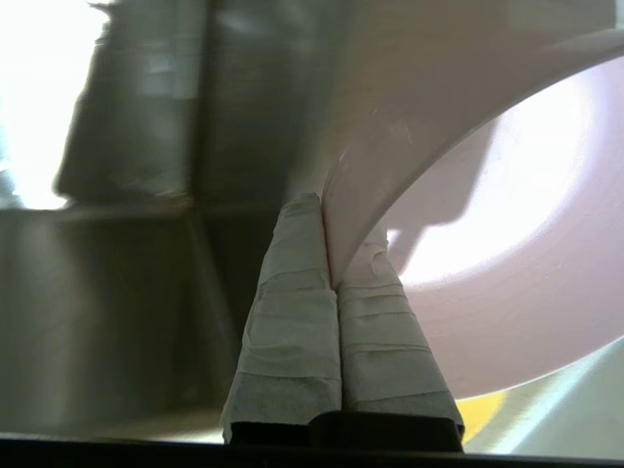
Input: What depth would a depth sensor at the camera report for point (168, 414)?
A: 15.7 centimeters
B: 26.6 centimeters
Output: B
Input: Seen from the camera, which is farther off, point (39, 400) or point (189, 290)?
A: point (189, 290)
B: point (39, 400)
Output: A
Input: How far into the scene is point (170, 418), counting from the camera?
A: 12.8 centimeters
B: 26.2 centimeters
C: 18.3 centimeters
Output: B
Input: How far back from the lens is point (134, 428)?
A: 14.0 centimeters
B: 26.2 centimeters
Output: B
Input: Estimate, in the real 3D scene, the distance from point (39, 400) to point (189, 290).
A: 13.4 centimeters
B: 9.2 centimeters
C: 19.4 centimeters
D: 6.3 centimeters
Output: A
